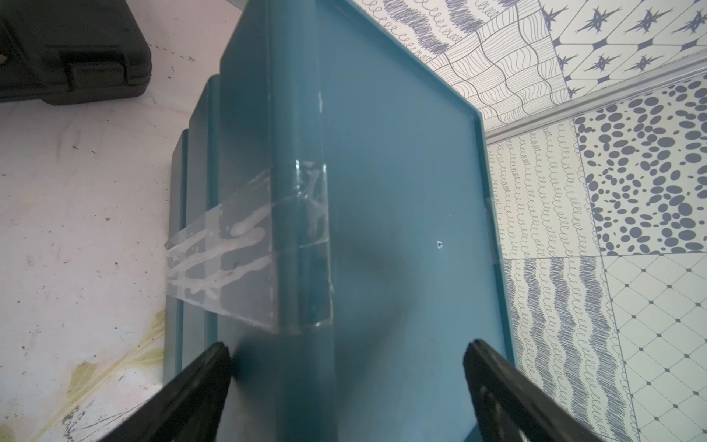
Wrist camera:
- Please give the horizontal and the vertical move that line up the jaws with the black case @ [68, 49].
(a) left by 18 cm, down by 11 cm
(b) right by 18 cm, up by 11 cm
(c) left by 18 cm, up by 11 cm
(d) right by 18 cm, down by 11 cm
- c
- how far away is the black case @ [68, 49] from the camera in this shot
(a) 34 cm
(b) 16 cm
(c) 23 cm
(d) 49 cm
- b
